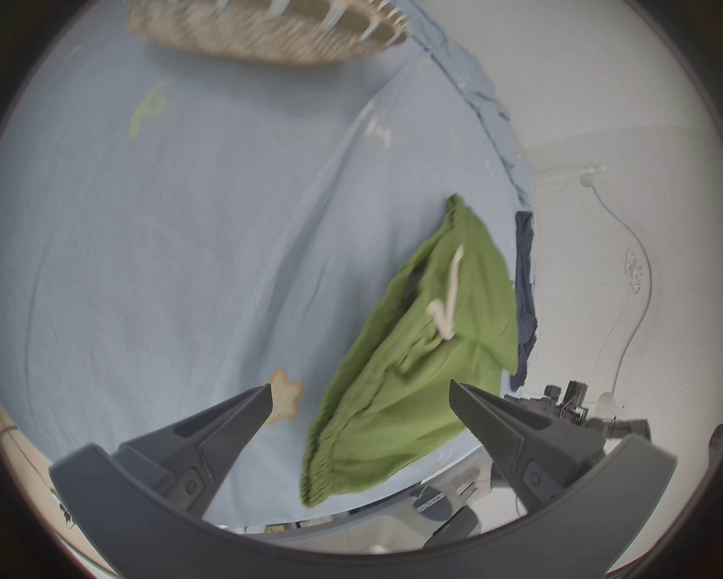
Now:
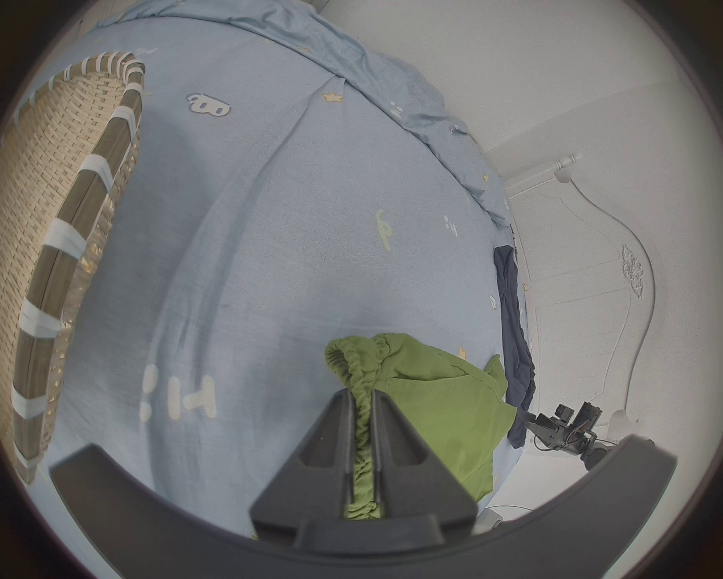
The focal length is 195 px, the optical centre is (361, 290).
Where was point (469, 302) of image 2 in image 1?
[497, 222]
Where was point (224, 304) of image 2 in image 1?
[395, 115]
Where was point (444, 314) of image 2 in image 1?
[483, 210]
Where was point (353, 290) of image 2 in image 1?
[442, 153]
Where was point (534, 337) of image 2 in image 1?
[538, 310]
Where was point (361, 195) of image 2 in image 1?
[444, 118]
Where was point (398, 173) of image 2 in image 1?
[461, 120]
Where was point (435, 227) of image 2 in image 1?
[480, 162]
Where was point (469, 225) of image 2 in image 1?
[500, 181]
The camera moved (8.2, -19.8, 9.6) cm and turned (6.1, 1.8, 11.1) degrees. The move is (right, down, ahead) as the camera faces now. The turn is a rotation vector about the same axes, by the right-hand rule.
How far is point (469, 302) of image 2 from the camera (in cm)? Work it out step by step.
Same point in image 1: (497, 222)
Lens distortion: too large to triangulate
Estimated depth: about 32.9 cm
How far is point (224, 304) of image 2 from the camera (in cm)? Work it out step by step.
Same point in image 1: (395, 115)
Lens distortion: too large to triangulate
Estimated depth: about 10.8 cm
